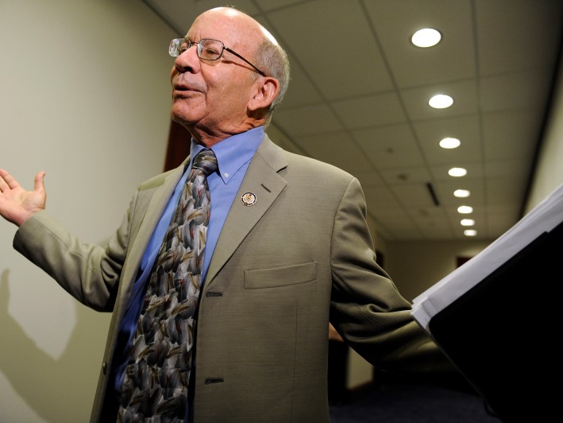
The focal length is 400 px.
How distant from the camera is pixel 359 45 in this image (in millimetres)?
2912

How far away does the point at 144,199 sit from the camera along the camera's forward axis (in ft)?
4.17

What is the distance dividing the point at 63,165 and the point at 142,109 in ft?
2.43

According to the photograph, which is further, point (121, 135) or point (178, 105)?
point (121, 135)

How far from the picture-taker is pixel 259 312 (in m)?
0.91

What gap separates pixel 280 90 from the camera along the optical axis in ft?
4.36

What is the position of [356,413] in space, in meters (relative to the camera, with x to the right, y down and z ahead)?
(0.96, 2.57, 5.15)

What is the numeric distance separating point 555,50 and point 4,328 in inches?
147

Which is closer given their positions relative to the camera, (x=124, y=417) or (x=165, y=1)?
(x=124, y=417)

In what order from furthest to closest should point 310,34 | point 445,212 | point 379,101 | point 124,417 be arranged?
point 445,212, point 379,101, point 310,34, point 124,417

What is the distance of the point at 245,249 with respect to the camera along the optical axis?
0.96 meters

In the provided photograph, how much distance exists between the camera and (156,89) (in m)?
2.71

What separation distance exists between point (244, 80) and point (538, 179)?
4.29 meters

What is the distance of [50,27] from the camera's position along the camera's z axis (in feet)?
6.48

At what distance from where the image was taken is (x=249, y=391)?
859 mm

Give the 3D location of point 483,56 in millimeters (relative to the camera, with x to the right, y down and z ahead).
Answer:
(1473, -1136, 2985)

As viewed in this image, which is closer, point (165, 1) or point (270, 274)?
point (270, 274)

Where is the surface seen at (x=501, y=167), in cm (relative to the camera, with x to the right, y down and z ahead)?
(269, -54, 500)

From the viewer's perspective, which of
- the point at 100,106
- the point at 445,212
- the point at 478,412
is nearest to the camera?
the point at 100,106

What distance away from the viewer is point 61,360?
6.46 feet

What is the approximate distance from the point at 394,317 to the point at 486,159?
4.52m

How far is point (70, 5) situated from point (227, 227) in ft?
6.12

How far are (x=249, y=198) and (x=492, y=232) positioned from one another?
8.58 meters
